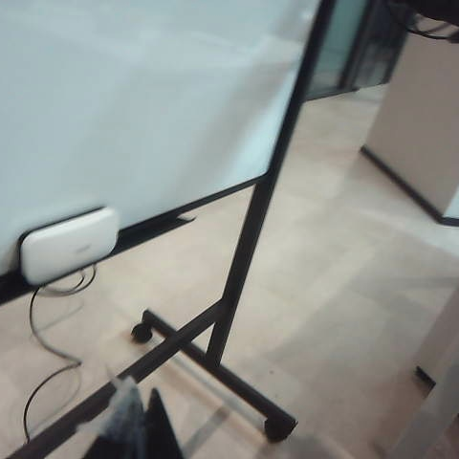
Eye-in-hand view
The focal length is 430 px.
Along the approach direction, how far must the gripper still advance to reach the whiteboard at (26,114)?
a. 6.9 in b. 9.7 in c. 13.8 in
c
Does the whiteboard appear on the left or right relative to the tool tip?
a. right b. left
b
